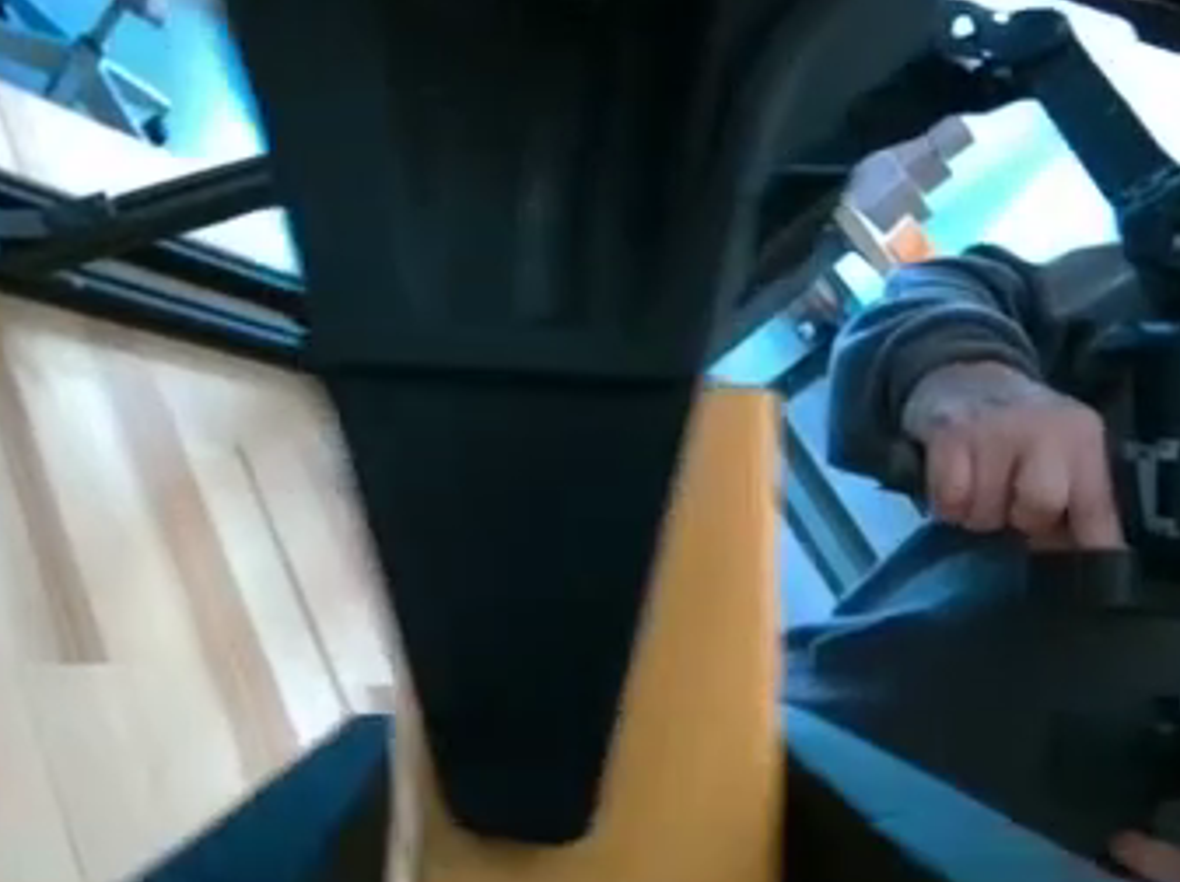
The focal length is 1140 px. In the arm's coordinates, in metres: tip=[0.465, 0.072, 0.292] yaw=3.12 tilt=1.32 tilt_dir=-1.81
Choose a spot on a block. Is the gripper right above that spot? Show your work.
Block: at (625, 775)
Going straight down, the gripper lands at: (568, 766)
Offset right in the picture ≈ -0.006 m (measured parallel to the ground, though from here the point appears right of the landing spot)
Offset up in the picture ≈ -0.012 m
Picture right, in the arm's axes = (cos(yaw), sin(yaw)) = (cos(3.12), sin(3.12)) = (-1.000, 0.022)
Picture up, in the arm's axes = (-sin(yaw), cos(yaw)) = (-0.022, -1.000)
Move = offset right × picture right + offset up × picture up = -0.006 × (-1.000, 0.022) + (-0.012) × (-0.022, -1.000) = (0.006, 0.012) m
New position = tip + move = (0.465, 0.072) + (0.006, 0.012) = (0.471, 0.084) m
Distance to move = √(0.006² + 0.012²) = 0.013 m
Lined up (within 0.02 m)? 0.013 < 0.02, so yes
